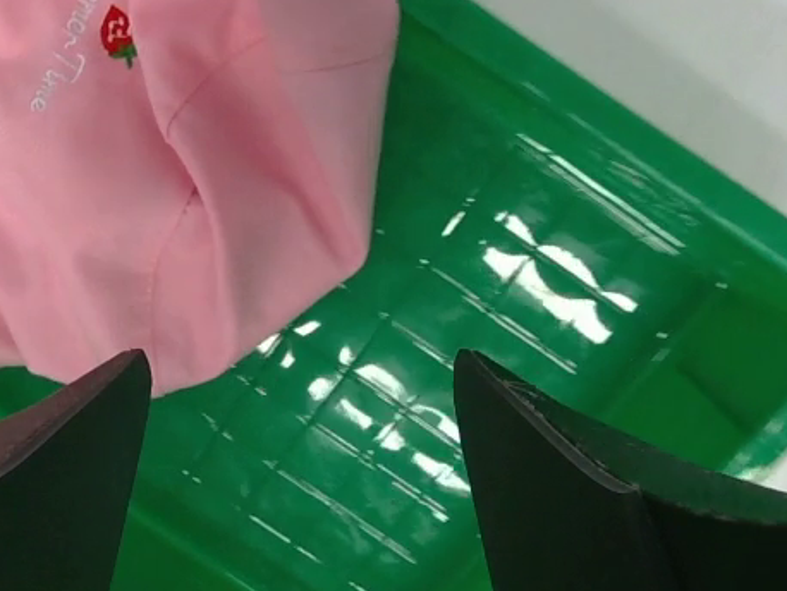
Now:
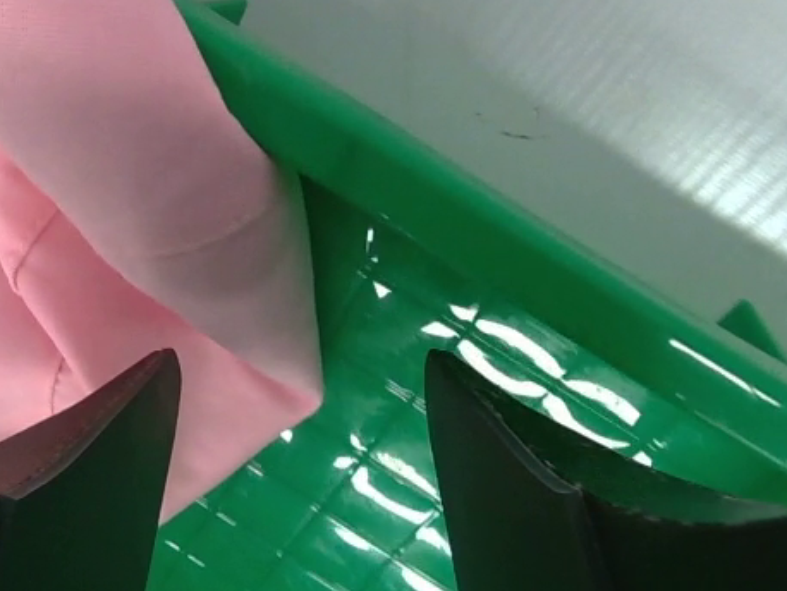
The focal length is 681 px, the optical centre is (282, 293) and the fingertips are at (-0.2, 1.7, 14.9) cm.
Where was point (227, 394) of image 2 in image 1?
[296, 250]
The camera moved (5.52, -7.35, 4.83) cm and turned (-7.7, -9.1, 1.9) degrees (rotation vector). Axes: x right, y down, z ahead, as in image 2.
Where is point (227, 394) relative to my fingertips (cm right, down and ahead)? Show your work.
Match in image 1: (296, 250)
Lens distortion: small
Corrected for the turn = (296, 250) rotated by (7.7, 9.1, -1.9) degrees = (404, 153)
Disparity in y = 153 - 394 = -241 px
Pixels from centre = 153 - 293 = -140 px
Depth = (focal length * move down - pixels from centre * move ahead) / disparity = (681 * (-7.35) - (-140) * 4.83) / (-241) = (-5005.35 - (-676.2)) / (-241) = -4329.15 / (-241) = 18.0 cm
Right of the camera = (x - centre x) * depth / focal length = (227 - 282) * 18.0 / 681 = -1.5 cm
Down from the camera = (y - centre y) * depth / focal length = (394 - 293) * 18.0 / 681 = 2.7 cm
From the fingertips = (right, down, depth) - fingertips = (-1.5, 2.7, 18.0) - (-0.2, 1.7, 14.9) = (-1.3, 1.0, 3.1) cm
Between the fingers? no
